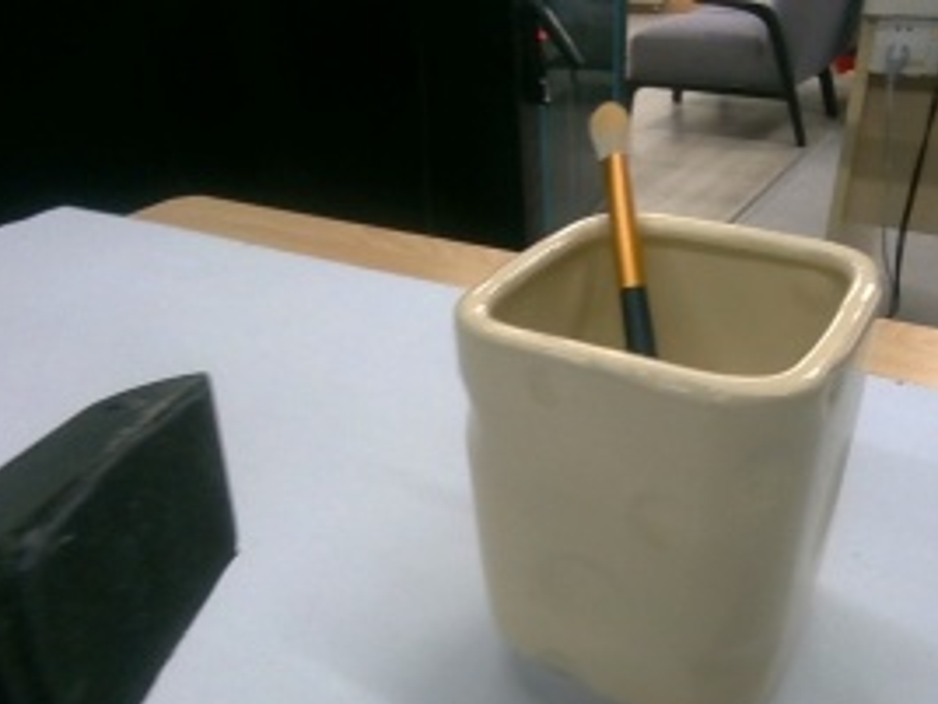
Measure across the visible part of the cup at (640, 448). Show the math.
Actual size ≈ 12.7 cm
Edge pixels: (597, 690), (683, 218)
Size in the image = √((683 - 597)² + (690 - 218)²) = 480 px
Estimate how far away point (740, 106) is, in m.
3.592
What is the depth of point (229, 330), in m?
0.400
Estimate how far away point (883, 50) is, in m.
1.279
